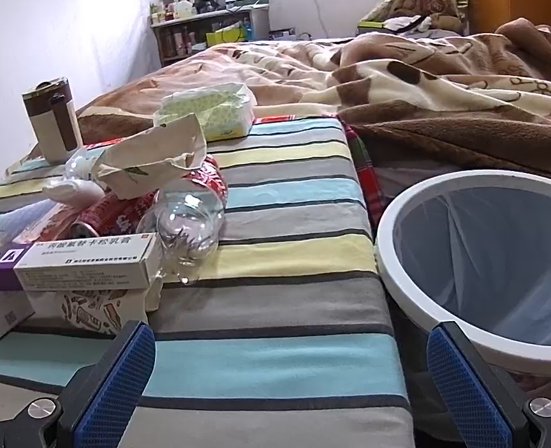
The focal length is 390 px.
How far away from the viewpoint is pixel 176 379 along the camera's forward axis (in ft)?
0.686

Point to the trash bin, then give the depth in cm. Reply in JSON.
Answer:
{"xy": [517, 266], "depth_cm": 35.0}

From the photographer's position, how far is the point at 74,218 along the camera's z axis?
32.4 centimetres

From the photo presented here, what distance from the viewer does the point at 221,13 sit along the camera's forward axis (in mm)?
2236

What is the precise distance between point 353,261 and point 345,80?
2.216ft

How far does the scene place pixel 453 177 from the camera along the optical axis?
34.8 cm

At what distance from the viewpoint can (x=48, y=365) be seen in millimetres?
222

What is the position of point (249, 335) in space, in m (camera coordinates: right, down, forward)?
(-0.016, 0.067, 0.232)

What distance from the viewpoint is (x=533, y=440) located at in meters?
0.059

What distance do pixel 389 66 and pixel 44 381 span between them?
0.849m

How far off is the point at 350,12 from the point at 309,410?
2793 millimetres

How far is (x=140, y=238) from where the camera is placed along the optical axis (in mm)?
243

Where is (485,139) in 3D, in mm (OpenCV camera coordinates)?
(330, -134, 547)

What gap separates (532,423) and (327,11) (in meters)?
2.880

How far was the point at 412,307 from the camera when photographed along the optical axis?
0.735 feet

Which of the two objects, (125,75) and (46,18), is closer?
(46,18)

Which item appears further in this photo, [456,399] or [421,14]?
[421,14]

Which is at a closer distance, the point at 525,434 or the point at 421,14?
the point at 525,434
